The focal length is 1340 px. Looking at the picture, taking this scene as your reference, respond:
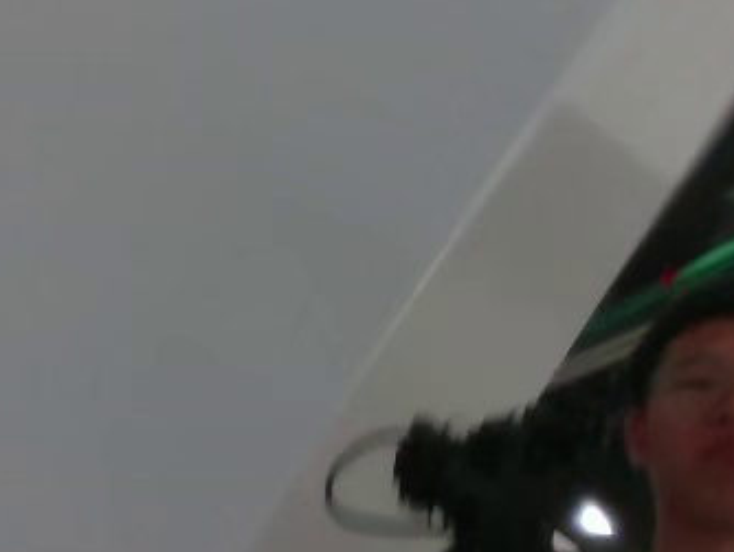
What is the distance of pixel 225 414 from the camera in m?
0.734

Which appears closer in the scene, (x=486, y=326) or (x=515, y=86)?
(x=515, y=86)

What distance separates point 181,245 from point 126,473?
13.3cm

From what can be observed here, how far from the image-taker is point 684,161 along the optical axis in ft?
5.056

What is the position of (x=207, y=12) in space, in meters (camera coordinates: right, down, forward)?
(-0.093, -0.154, 0.787)

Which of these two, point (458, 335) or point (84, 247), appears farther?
point (458, 335)

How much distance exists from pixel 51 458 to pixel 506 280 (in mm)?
857

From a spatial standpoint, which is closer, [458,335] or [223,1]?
[223,1]

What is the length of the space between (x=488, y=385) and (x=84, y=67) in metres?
0.818

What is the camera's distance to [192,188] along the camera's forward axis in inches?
29.95

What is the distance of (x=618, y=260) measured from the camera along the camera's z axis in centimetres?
151.9

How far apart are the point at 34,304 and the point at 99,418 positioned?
0.241ft

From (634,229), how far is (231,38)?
0.834 meters

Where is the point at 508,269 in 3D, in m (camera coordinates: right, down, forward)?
(0.156, -0.007, 1.497)

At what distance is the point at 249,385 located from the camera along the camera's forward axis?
2.432ft

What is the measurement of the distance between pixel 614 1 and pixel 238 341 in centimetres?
31.8

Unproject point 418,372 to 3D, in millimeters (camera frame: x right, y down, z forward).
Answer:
(56, 105, 1459)

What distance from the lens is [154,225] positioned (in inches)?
29.56

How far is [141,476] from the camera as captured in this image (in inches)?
28.19

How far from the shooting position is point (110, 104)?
76.3cm

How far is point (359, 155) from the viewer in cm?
78.7
